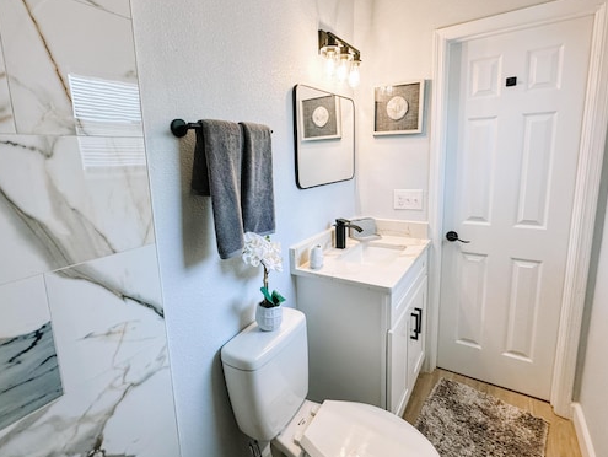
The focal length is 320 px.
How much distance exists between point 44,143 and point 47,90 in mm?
113

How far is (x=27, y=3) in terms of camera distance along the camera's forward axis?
0.57 meters

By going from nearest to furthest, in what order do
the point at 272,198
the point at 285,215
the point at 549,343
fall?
the point at 272,198 → the point at 285,215 → the point at 549,343

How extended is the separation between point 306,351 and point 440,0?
1.98m

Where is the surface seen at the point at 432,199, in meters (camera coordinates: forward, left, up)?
(1.96, -0.77, 0.18)

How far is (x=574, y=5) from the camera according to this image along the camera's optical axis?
59.5 inches

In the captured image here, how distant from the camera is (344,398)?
1627 mm

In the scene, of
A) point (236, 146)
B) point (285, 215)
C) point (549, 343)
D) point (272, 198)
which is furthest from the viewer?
point (549, 343)

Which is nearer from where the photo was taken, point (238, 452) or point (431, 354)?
point (238, 452)

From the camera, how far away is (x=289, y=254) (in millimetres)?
1561

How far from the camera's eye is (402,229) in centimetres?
209

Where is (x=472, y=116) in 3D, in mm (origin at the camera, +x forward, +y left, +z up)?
(1844, -951, 650)

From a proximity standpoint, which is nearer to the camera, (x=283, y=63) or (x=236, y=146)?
(x=236, y=146)

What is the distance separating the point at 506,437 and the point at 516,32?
207 centimetres

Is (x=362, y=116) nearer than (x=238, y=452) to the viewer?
No

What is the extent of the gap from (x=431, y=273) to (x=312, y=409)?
1.15 m

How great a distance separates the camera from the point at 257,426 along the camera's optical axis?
117 centimetres

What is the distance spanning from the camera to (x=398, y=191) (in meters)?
2.07

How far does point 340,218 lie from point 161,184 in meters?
1.26

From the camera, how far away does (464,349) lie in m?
2.16

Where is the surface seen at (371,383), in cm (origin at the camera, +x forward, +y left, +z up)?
(154, -30, -71)

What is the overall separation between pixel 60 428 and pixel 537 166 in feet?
7.26

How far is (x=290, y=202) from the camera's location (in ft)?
5.03
